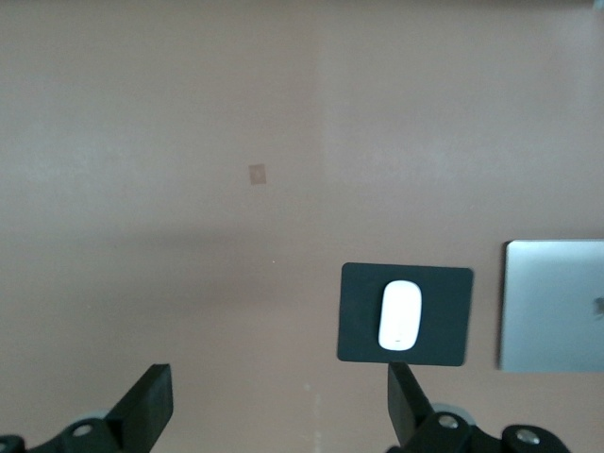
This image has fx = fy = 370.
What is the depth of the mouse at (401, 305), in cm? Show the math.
Physical span ≈ 11.1 cm
Edges: (396, 350), (405, 280)
Span in the image = √((405 − 396)² + (350 − 280)²) = 71 px
Depth = focal length × physical span / span in the image = 370 × 11.1 / 71 = 57.8 cm
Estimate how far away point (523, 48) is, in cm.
52.8
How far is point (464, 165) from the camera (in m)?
0.551
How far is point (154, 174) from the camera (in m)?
0.558
